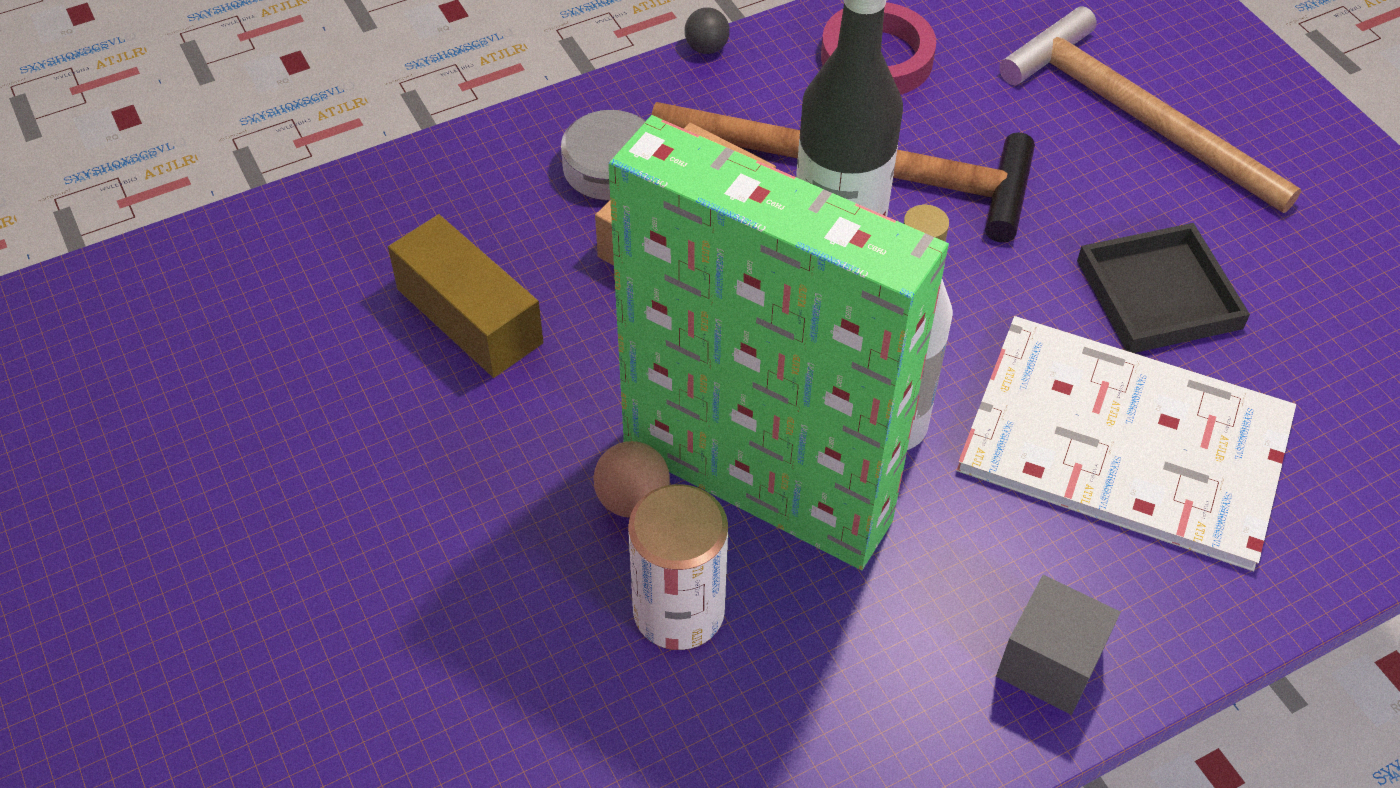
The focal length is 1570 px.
Prompt: So how far away from us is the box @ [769, 335] in this picture?
Options: 101 cm | 57 cm
Response: 101 cm

Prompt: At what distance from the camera does the hammer @ [908, 164] appear?
Options: 19 cm | 137 cm | 36 cm | 70 cm
Response: 137 cm

Prompt: the depth at the ball @ [707, 30]?
Options: 77 cm | 528 cm | 146 cm | 277 cm
Response: 146 cm

Prompt: quick check: the surface at [367, 19] or the surface at [687, 418] closer to cam?
Options: the surface at [687, 418] | the surface at [367, 19]
Response: the surface at [687, 418]

Prompt: Find the difference in distance from the camera, the surface at [1352, 647] versus the surface at [720, 592].
Options: 81 cm | 167 cm
Response: 81 cm

Prompt: For this image, determine the depth of the surface at [897, 654].
Options: 112 cm | 170 cm
Response: 112 cm

